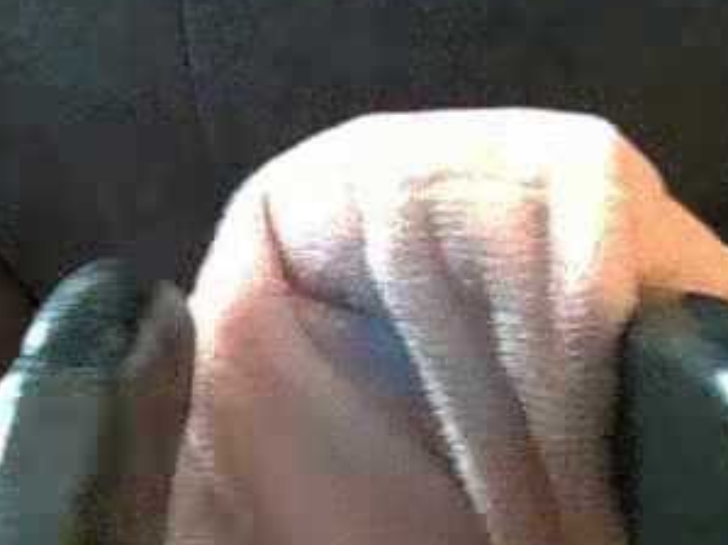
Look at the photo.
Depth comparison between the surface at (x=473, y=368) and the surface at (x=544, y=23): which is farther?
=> the surface at (x=544, y=23)
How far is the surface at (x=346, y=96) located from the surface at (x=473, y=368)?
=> around 35.0 cm
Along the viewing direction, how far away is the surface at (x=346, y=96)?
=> around 43.2 cm
